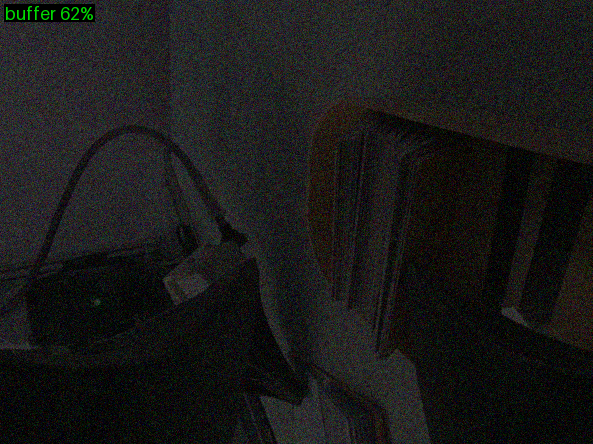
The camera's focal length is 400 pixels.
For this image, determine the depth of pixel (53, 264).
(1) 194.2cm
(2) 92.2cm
2
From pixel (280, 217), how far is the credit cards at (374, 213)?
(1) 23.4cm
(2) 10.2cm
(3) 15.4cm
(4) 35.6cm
1
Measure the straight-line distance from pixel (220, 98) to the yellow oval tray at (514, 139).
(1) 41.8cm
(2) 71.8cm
1
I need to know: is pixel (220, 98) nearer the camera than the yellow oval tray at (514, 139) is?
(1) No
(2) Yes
1
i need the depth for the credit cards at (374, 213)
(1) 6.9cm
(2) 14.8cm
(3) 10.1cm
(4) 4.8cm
2
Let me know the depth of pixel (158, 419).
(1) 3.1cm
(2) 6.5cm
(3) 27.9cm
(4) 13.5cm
2
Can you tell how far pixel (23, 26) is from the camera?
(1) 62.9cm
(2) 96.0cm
1
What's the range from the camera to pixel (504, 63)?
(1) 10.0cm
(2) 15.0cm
2
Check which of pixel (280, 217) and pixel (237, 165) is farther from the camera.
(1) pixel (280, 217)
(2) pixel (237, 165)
2
